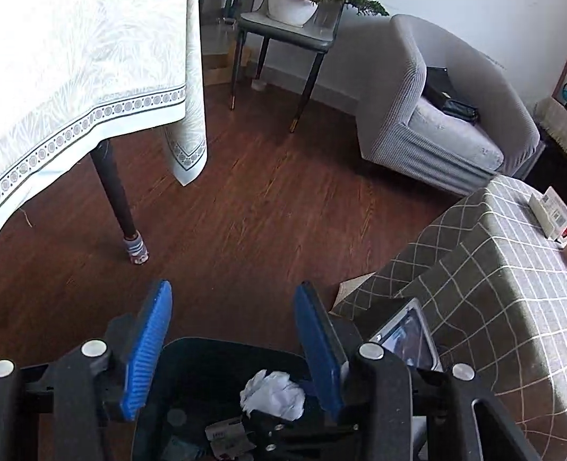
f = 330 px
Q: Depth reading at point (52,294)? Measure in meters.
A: 0.605 m
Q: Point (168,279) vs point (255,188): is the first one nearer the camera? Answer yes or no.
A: yes
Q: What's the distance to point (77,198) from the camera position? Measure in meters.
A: 0.810 m
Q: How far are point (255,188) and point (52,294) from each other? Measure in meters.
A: 0.700 m
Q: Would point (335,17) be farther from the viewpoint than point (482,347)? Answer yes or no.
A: yes
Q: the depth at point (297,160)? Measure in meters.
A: 1.257 m
